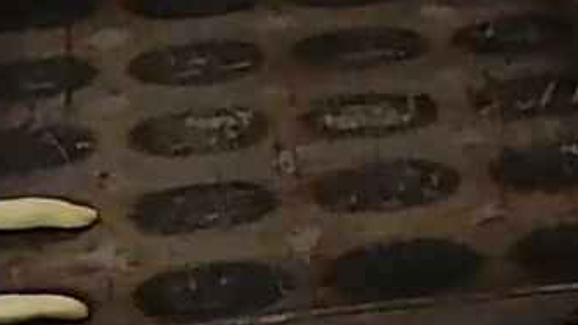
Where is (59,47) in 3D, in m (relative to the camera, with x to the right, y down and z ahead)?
(-0.159, -0.080, 0.717)

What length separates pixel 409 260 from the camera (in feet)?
2.05

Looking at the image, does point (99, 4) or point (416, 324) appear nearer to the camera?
point (416, 324)

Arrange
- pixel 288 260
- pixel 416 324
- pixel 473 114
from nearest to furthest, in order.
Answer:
pixel 416 324 < pixel 288 260 < pixel 473 114

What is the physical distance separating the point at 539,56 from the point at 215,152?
0.24m

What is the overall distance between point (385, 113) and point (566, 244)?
150 mm

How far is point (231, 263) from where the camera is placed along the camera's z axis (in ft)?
2.04

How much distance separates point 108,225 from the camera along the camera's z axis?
2.098 feet

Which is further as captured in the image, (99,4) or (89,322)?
(99,4)

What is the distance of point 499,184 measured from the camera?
0.66 meters

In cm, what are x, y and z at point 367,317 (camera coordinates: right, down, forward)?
(4.3, 8.4, 56.5)

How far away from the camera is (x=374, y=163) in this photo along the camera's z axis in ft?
2.20

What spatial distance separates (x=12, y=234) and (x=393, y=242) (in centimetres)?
23.2

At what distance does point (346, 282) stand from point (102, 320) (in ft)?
0.47

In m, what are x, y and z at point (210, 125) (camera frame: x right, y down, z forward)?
(-0.052, -0.025, 0.689)

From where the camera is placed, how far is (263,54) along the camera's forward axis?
72.1cm

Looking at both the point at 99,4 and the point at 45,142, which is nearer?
the point at 45,142

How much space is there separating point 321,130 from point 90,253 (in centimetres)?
17.1

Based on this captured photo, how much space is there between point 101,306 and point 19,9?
0.804 feet

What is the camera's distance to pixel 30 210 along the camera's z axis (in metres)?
0.64

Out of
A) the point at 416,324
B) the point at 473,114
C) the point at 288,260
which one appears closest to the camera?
the point at 416,324

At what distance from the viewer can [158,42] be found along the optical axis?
731 millimetres

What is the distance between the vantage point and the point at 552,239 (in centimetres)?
62.7
